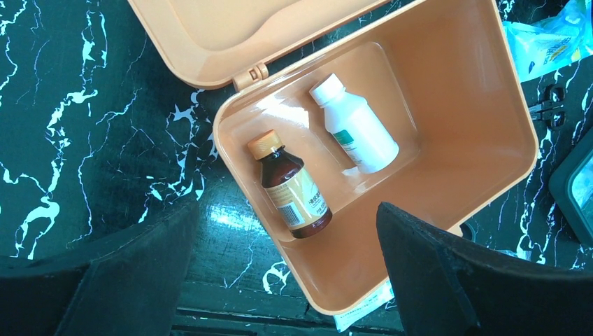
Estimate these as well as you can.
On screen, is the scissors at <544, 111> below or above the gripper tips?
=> Above.
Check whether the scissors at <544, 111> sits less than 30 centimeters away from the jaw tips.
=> No.
